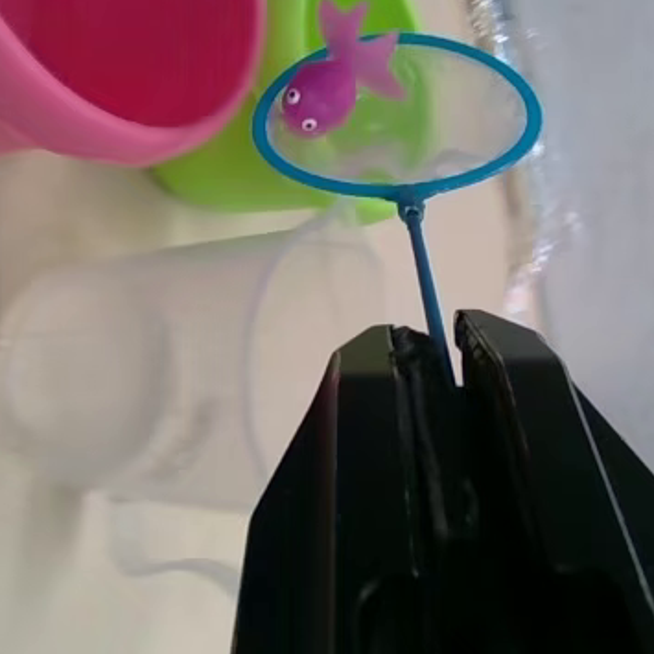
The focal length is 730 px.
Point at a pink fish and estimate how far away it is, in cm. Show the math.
Position in the image: (317, 104)
Opposite edges: (315, 62), (400, 98)
Span in pixels = √((400 − 315)² + (98 − 62)²) = 92 px
True span ≈ 2.6 cm
Depth = focal length × true span ÷ span in pixels = 730 × 2.6 ÷ 92 = 20.6 cm
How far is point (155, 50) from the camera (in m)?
0.23
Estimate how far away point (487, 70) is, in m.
0.19
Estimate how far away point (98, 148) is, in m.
0.17
